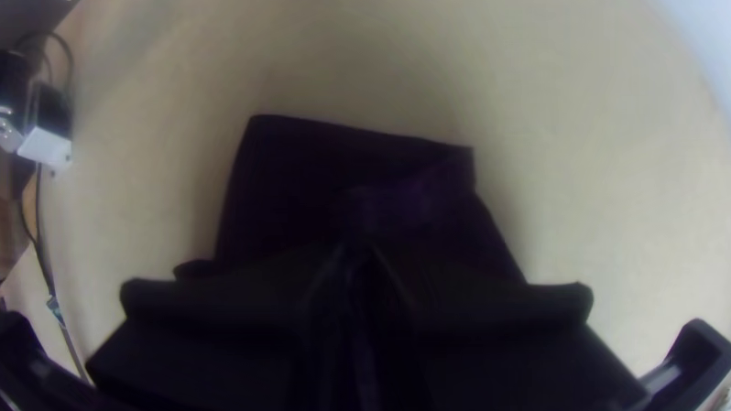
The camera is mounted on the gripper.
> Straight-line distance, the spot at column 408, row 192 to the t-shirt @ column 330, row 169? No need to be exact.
~4 cm
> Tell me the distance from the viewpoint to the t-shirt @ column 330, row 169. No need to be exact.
~17 cm
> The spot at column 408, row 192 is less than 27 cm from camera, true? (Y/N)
Y
